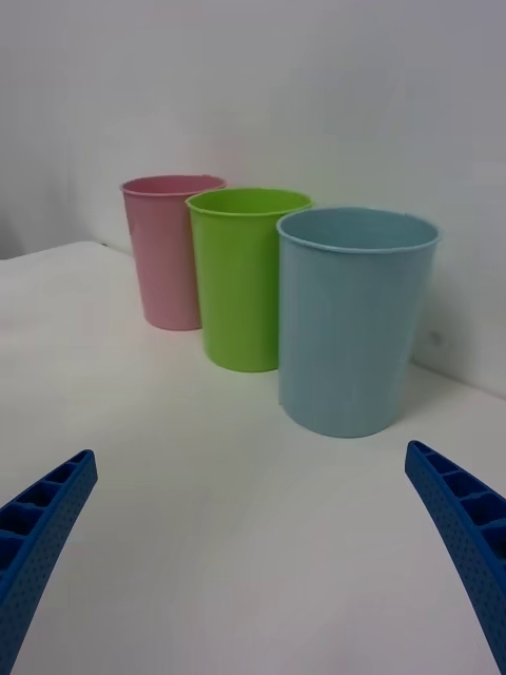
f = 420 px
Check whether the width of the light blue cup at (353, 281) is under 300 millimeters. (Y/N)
Y.
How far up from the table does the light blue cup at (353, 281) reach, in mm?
220 millimeters.
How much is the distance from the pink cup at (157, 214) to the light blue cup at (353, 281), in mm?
334 millimeters.
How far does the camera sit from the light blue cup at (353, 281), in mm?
368 millimeters.
